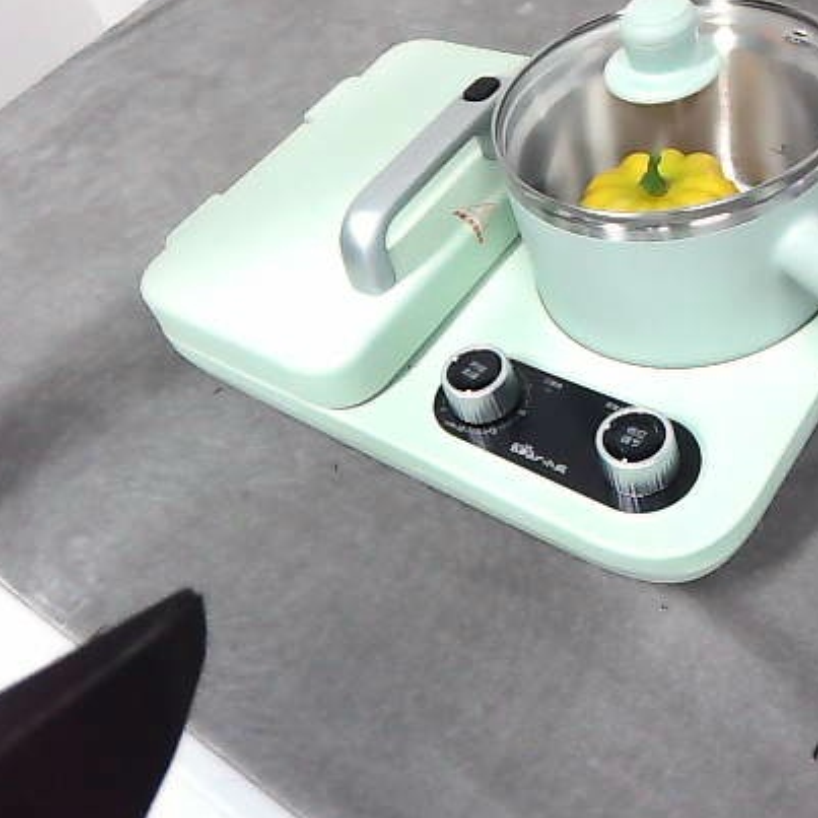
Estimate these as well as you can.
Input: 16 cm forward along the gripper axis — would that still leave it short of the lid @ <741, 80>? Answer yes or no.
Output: yes
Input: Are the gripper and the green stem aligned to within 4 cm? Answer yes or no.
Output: no
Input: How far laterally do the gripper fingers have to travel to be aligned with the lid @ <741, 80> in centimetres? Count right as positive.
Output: 9.9
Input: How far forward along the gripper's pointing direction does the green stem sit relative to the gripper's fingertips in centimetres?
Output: 32.2
